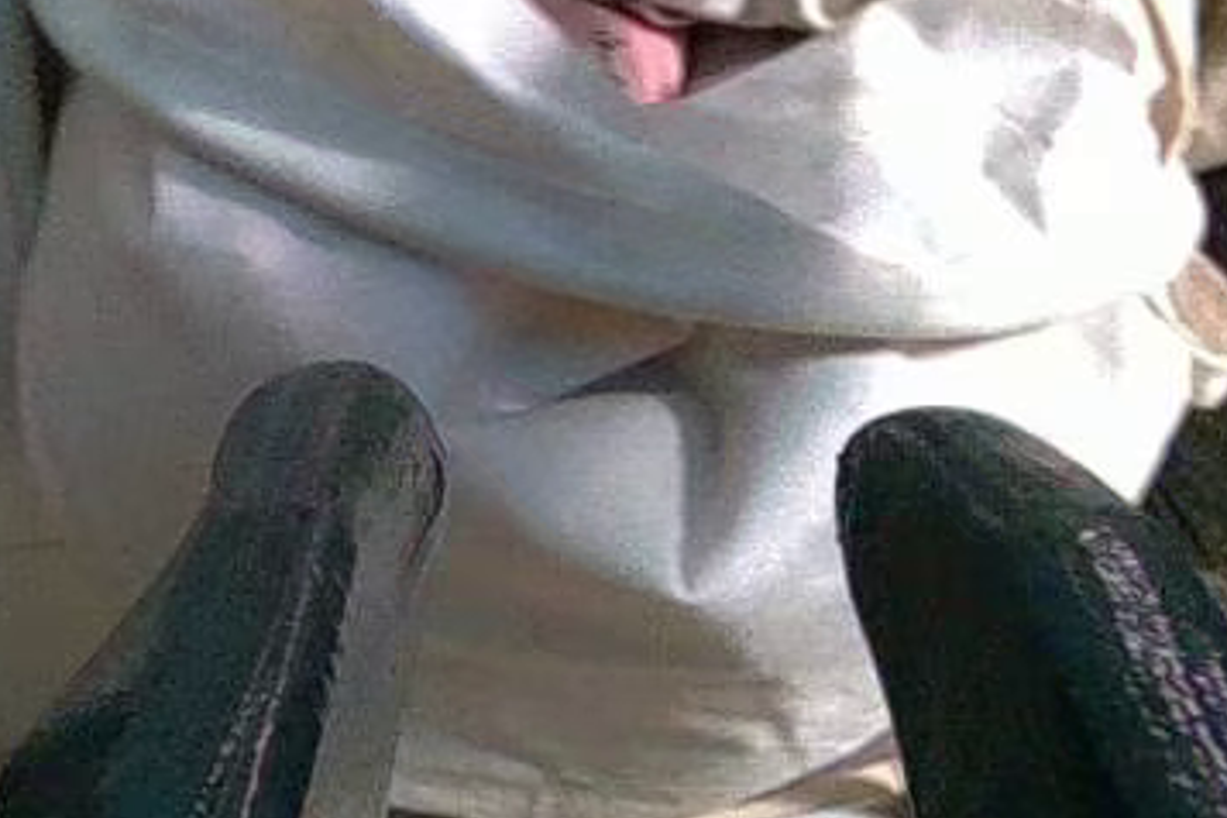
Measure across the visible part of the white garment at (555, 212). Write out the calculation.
Real size ≈ 27.6 cm
Edge pixels: (81, 70), (1183, 401)
Apparent size = √((1183 - 81)² + (401 - 70)²) = 1151 px
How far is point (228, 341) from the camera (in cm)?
29.5
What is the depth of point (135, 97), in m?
0.281
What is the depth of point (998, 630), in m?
0.076
